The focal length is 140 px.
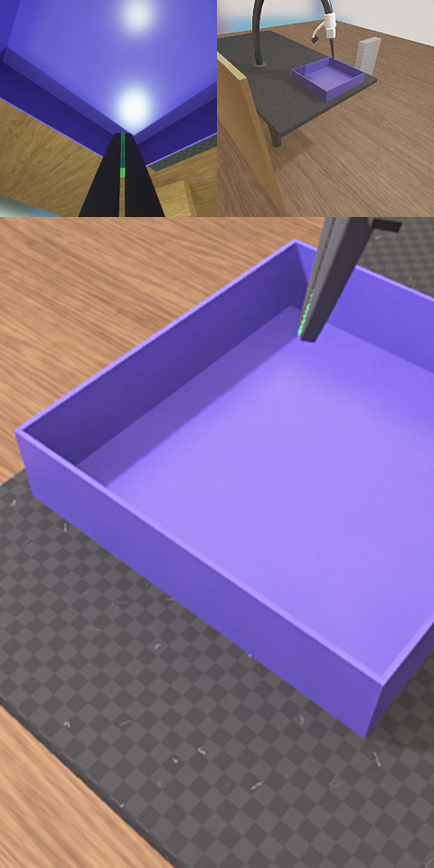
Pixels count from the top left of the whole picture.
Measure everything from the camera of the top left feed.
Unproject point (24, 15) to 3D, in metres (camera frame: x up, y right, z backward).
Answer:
(0.130, -0.117, -0.210)

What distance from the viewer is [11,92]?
24.1 cm

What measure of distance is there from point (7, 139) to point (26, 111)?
2.148 metres

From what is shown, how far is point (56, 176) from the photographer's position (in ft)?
8.052

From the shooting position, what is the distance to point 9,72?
260mm

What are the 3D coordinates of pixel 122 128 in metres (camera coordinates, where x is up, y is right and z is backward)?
(-0.043, 0.031, -0.309)

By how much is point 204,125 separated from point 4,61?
35.2cm

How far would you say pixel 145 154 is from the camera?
0.288 metres

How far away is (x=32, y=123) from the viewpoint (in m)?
1.692

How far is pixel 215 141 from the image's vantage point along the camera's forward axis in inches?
11.21

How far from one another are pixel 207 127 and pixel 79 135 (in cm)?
21.7

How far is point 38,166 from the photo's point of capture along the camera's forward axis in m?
2.318

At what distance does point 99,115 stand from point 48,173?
2.544 meters

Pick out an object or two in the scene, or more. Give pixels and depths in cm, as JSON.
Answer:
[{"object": "bin", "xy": [127, 67], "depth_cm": 22.4}]

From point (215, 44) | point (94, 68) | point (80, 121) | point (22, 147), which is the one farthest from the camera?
point (22, 147)

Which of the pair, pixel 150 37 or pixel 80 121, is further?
pixel 80 121

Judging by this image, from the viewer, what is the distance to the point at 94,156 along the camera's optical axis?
1.886 meters

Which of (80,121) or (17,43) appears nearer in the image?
(17,43)
